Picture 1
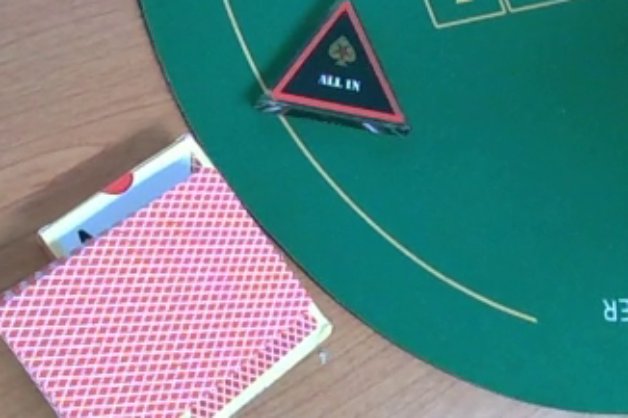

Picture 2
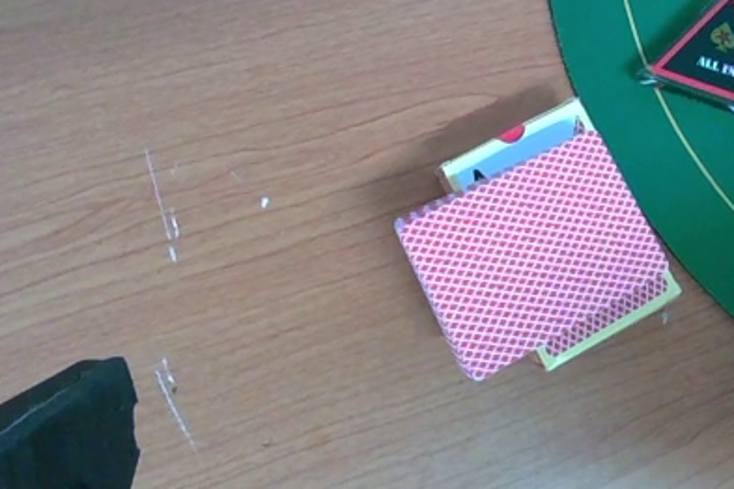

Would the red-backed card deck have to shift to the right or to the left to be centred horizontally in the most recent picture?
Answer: left
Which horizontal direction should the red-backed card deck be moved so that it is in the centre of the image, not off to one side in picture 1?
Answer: right
